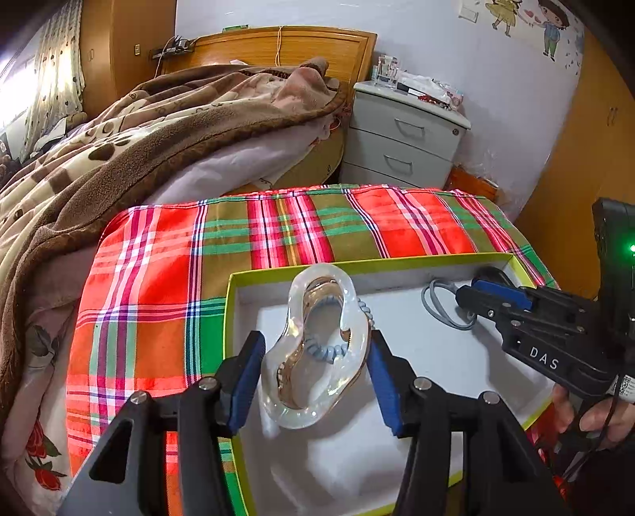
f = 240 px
What's the z-distance of the point at (108,305) from the camera? Report lengths in cm. Answer in JSON.
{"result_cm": 14.5}
How far is the grey nightstand at (405,134) from me, looking through this camera? Report lengths in cm. Answer in JSON.
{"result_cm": 67.7}
What's the distance to the table at (167,286) from the camera position? Report lengths in cm. Answer in JSON.
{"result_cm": 16.5}
Which one is less deep in the scene, the green-rimmed white box at (396,260) or the point at (391,155)? Answer in JSON.
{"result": "green-rimmed white box at (396,260)"}
